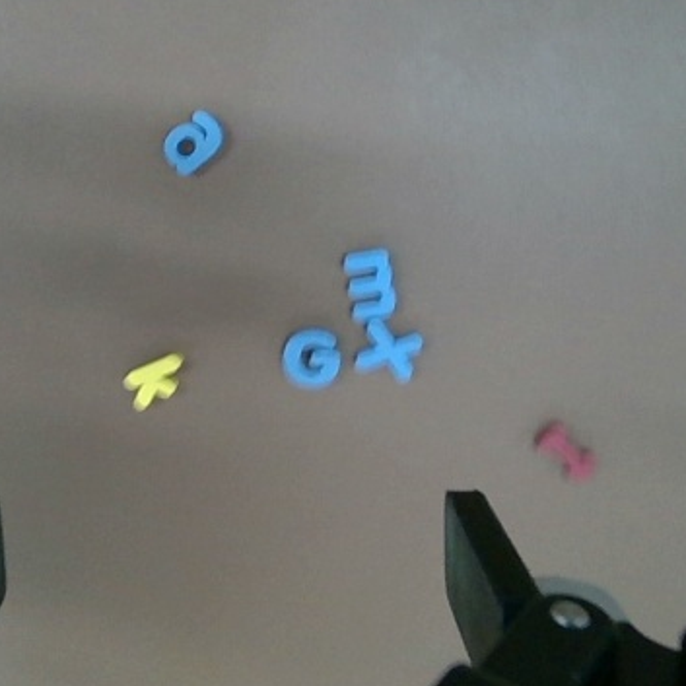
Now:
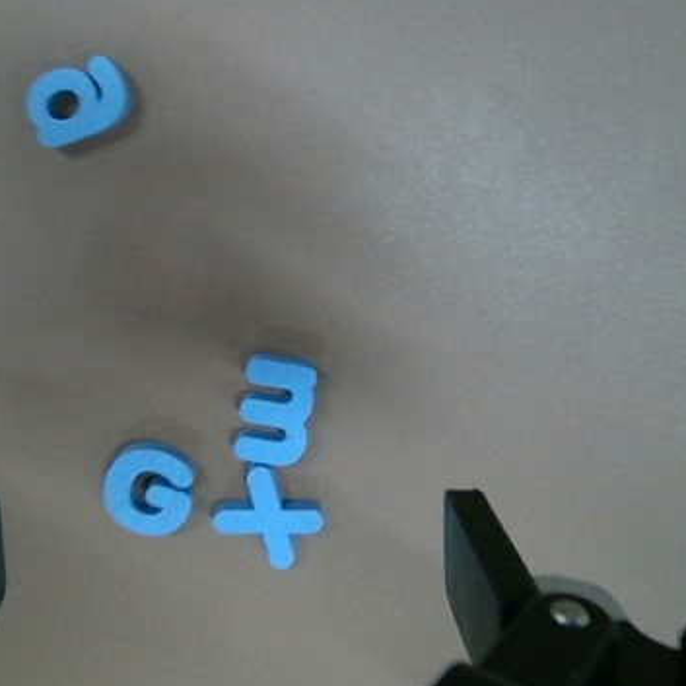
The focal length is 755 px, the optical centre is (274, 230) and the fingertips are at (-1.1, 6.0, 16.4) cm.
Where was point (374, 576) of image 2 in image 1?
[465, 364]
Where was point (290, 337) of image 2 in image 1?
[365, 235]
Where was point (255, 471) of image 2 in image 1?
[371, 322]
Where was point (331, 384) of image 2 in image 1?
[400, 256]
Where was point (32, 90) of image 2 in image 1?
[165, 145]
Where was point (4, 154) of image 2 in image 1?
[161, 188]
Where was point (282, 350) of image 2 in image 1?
[363, 245]
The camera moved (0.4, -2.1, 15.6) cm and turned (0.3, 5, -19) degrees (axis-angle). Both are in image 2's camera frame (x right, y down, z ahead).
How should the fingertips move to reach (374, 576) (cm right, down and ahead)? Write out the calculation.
Same point in image 1: (465, 364)
Lens distortion: small
With the camera's turn undone = (465, 364) rotated by (-0.3, -5, 19) degrees = (344, 409)
Shift in y = 409 - 576 = -167 px
Pixels from centre = 409 - 230 = 179 px
Depth = (focal length × move down - pixels from centre × move ahead) / shift = (755 × (-2.1) - 179 × 15.6) / (-167) = (-1585.5 - 2792.4) / (-167) = -4377.9 / (-167) = 26.2 cm
Right of the camera = (x - centre x) × depth / focal length = (374 - 274) × 26.2 / 755 = 3.5 cm
Down from the camera = (y - centre y) × depth / focal length = (576 - 230) × 26.2 / 755 = 12.0 cm
From the fingertips = (right, down, depth) - fingertips = (3.5, 12.0, 26.2) - (-1.1, 6.0, 16.4) = (4.6, 6.0, 9.8) cm
Would closing now pinch that exact spot? no
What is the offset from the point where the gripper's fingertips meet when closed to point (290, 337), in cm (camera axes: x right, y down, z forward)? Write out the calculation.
Same point in image 1: (365, 235)
Lens distortion: small
With the camera's turn undone = (365, 235) rotated by (-0.3, -5, 19) degrees = (293, 257)
Shift in y = 257 - 337 = -80 px
Pixels from centre = 257 - 230 = 27 px
Depth = (focal length × move down - pixels from centre × move ahead) / shift = (755 × (-2.1) - 27 × 15.6) / (-80) = (-1585.5 - 421.2) / (-80) = -2006.7 / (-80) = 25.1 cm
Right of the camera = (x - centre x) × depth / focal length = (290 - 274) × 25.1 / 755 = 0.5 cm
Down from the camera = (y - centre y) × depth / focal length = (337 - 230) × 25.1 / 755 = 3.6 cm
From the fingertips = (right, down, depth) - fingertips = (0.5, 3.6, 25.1) - (-1.1, 6.0, 16.4) = (1.6, -2.4, 8.7) cm
Would closing now pinch that exact spot? no
